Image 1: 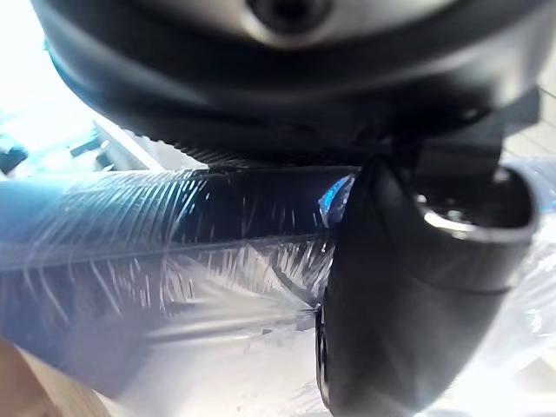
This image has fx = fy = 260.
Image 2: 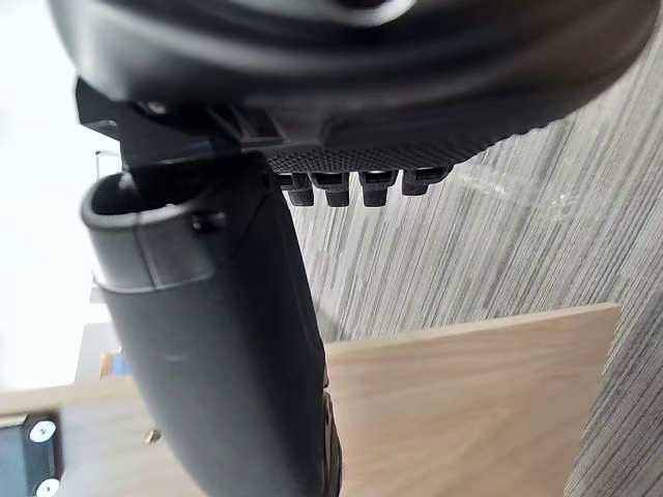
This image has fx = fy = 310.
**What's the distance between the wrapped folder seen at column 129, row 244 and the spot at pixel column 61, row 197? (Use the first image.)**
That's roughly 21 millimeters.

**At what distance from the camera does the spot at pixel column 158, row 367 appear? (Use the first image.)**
It's roughly 79 millimeters from the lens.

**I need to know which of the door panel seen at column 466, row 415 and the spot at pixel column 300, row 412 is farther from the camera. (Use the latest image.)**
The door panel seen at column 466, row 415 is more distant.

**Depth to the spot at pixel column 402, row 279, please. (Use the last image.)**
It's 1051 millimeters away.

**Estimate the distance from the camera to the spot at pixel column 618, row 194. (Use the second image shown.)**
Around 578 millimeters.

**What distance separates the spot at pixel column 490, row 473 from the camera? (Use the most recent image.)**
Depth: 350 millimeters.

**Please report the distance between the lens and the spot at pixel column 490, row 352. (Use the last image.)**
Maybe 274 millimeters.

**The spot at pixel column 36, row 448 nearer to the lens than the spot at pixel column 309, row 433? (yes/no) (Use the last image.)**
no

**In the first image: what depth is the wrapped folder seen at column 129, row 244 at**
Its depth is about 58 millimeters.

